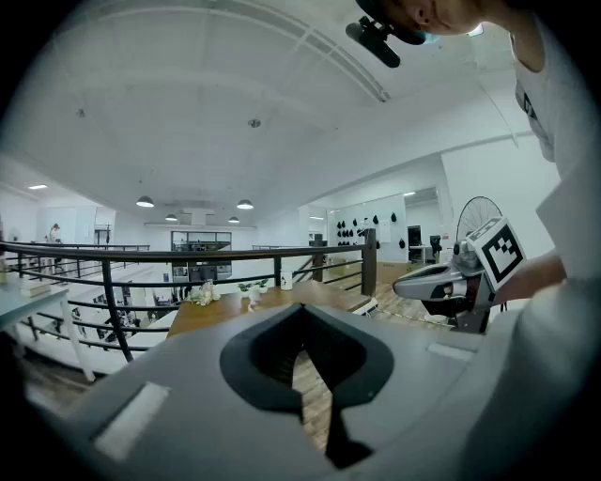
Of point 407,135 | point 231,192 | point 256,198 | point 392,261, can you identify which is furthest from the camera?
point 256,198

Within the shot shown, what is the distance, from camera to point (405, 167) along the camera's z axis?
178.7cm

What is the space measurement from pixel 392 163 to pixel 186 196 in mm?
6286

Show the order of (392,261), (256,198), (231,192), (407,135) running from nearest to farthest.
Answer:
(407,135)
(392,261)
(231,192)
(256,198)

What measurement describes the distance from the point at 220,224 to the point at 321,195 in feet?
16.677

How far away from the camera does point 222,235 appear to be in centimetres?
612.5

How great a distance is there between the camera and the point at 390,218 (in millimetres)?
3662

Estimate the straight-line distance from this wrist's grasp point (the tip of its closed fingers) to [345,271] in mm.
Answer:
4409

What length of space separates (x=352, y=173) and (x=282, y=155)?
2.050m

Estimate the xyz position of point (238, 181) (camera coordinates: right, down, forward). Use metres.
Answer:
(-2.092, -1.810, 4.215)

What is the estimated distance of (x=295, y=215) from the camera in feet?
14.340

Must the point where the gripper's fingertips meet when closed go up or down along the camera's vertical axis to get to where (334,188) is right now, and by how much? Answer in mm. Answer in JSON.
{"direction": "up", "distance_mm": 1025}

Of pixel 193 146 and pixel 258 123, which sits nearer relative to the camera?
pixel 258 123

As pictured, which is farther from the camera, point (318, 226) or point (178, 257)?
point (318, 226)

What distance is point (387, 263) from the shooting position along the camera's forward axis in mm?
3335

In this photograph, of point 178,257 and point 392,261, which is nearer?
point 178,257

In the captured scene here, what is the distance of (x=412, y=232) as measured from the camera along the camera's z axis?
499.9 centimetres

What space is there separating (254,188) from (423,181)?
16.990 feet

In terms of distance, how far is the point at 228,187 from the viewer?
173.19 inches

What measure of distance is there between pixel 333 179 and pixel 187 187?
4670 mm

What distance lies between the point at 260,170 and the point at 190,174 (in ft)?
6.974

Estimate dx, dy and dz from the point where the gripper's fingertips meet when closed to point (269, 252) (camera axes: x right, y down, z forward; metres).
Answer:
(-0.292, 0.076, 1.076)

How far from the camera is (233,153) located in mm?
3004

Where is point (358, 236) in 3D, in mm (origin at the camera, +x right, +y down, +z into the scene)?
(1808, -30, 4468)

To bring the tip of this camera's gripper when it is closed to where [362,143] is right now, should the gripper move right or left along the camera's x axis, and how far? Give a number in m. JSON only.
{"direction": "right", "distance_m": 1.050}

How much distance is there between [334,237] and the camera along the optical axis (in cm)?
509.7

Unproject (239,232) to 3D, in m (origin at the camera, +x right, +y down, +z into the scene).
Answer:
(-3.043, -0.225, 6.473)
